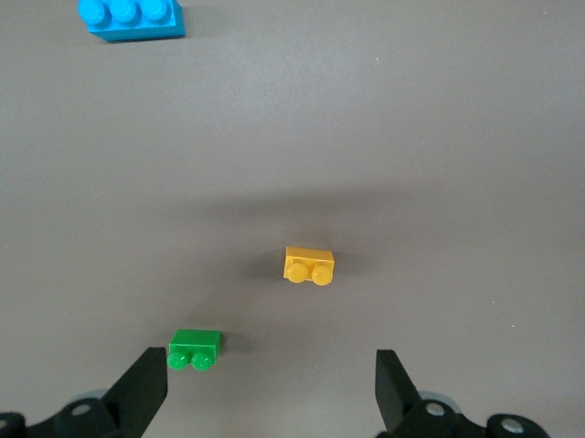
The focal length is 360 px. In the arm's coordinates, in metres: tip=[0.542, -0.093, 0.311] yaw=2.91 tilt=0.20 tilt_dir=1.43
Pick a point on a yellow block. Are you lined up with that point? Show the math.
Yellow block: pixel (312, 265)
Where the gripper would land: (282, 203)
Offset right in the picture ≈ 0.037 m
Offset up in the picture ≈ -0.073 m
Picture right, in the arm's axes = (cos(yaw), sin(yaw)) = (cos(2.91), sin(2.91)) = (-0.973, 0.230)
Picture up, in the arm's axes = (-sin(yaw), cos(yaw)) = (-0.230, -0.973)
Move = offset right × picture right + offset up × picture up = 0.037 × (-0.973, 0.230) + (-0.073) × (-0.230, -0.973) = (-0.019, 0.080) m
Goal = tip + move = (0.542, -0.093) + (-0.019, 0.080) = (0.523, -0.013) m
Length of the move = √((-0.019)² + 0.080²) = 0.082 m
Lined up (within 0.02 m)? 0.082 ≥ 0.02, so no
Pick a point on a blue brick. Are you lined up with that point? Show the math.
Blue brick: pixel (116, 20)
Where the gripper would land: (282, 203)
Offset right in the picture ≈ -0.169 m
Offset up in the picture ≈ 0.212 m
Picture right, in the arm's axes = (cos(yaw), sin(yaw)) = (cos(2.91), sin(2.91)) = (-0.973, 0.230)
Picture up, in the arm's axes = (-sin(yaw), cos(yaw)) = (-0.230, -0.973)
Move = offset right × picture right + offset up × picture up = -0.169 × (-0.973, 0.230) + 0.212 × (-0.230, -0.973) = (0.116, -0.245) m
Goal = tip + move = (0.542, -0.093) + (0.116, -0.245) = (0.658, -0.338) m
Length of the move = √(0.116² + (-0.245)²) = 0.271 m
Lined up (within 0.02 m)? 0.271 ≥ 0.02, so no
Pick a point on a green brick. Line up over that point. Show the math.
Green brick: pixel (196, 347)
Where the gripper would land: (282, 203)
Offset right in the picture ≈ -0.122 m
Offset up in the picture ≈ -0.186 m
Picture right, in the arm's axes = (cos(yaw), sin(yaw)) = (cos(2.91), sin(2.91)) = (-0.973, 0.230)
Picture up, in the arm's axes = (-sin(yaw), cos(yaw)) = (-0.230, -0.973)
Move = offset right × picture right + offset up × picture up = -0.122 × (-0.973, 0.230) + (-0.186) × (-0.230, -0.973) = (0.161, 0.153) m
Goal = tip + move = (0.542, -0.093) + (0.161, 0.153) = (0.703, 0.060) m
Length of the move = √(0.161² + 0.153²) = 0.222 m
Already lined up (within 0.02 m)? 0.222 ≥ 0.02, so no
